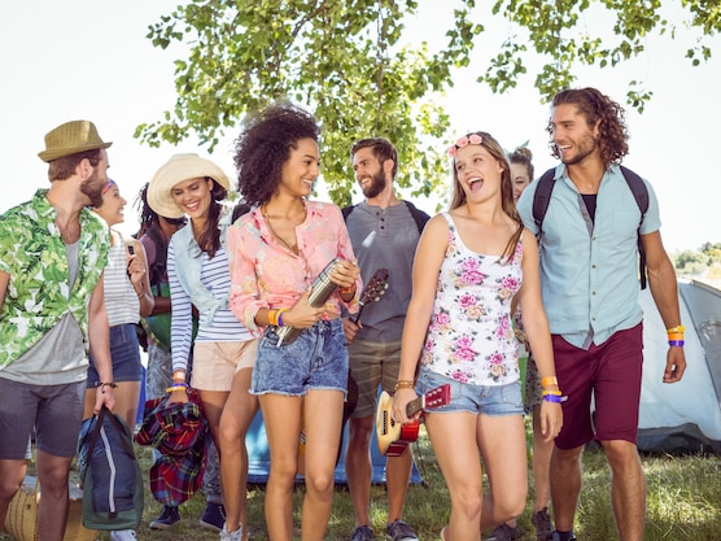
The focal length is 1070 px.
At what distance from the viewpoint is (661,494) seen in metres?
6.25

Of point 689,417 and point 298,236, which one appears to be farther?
point 689,417

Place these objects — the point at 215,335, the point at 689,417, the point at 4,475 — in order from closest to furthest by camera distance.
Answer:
the point at 4,475 → the point at 215,335 → the point at 689,417

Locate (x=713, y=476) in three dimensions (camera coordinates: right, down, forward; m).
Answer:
(2.26, 1.32, 6.89)

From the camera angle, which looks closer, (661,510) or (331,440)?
(331,440)

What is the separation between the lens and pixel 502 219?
467 cm

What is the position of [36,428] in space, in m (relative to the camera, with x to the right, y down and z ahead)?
(-1.41, 0.69, 4.65)

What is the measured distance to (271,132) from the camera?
4916mm

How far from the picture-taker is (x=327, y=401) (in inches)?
180

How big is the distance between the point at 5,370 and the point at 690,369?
6.40m

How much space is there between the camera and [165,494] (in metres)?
5.81

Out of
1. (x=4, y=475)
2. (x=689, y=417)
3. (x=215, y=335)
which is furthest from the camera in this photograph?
(x=689, y=417)

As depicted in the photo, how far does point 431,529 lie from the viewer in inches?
244

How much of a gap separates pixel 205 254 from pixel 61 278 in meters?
1.05

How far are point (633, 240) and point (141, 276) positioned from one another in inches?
107

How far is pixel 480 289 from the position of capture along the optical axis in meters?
4.47

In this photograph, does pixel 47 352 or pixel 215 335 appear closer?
pixel 47 352

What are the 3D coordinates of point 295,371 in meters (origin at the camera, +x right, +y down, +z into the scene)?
(-0.28, 0.43, 4.57)

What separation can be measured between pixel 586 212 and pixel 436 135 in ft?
38.6

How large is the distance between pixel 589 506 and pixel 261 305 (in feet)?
8.15

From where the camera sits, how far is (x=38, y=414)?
4619 mm

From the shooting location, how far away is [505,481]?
173 inches

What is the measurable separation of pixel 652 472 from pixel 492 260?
12.1 feet
